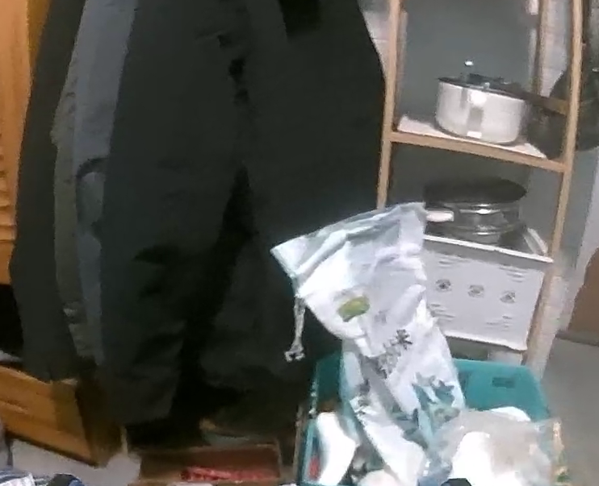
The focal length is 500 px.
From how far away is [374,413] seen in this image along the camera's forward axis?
59.5 cm

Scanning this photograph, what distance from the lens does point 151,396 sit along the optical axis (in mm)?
635

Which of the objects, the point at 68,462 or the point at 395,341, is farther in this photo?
the point at 68,462

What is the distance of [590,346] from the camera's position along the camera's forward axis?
1.529 metres

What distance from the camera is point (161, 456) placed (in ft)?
2.816

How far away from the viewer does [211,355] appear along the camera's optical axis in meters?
0.707

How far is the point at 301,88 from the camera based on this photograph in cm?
64.6

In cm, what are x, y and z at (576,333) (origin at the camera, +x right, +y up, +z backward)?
(98.9, -26.9, -155.6)

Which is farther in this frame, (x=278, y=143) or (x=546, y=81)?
(x=546, y=81)

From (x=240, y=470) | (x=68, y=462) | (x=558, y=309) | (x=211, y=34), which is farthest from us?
(x=558, y=309)

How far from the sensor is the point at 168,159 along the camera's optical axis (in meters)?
0.565

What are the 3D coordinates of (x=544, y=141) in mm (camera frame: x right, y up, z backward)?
(429, 198, -799)

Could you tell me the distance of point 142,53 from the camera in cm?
55.4

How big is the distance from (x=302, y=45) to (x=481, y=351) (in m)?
0.559

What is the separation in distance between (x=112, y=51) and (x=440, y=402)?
2.053ft

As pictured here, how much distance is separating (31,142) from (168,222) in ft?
0.860

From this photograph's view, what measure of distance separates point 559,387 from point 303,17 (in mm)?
1223

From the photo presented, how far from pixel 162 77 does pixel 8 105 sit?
0.977ft

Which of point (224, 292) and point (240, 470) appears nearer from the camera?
point (224, 292)

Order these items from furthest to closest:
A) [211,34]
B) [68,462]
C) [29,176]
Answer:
[68,462] → [29,176] → [211,34]

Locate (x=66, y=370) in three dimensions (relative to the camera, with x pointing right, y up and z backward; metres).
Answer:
(-0.358, -0.185, -0.688)

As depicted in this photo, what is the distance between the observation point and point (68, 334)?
0.675 meters

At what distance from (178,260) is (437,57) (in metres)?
0.689
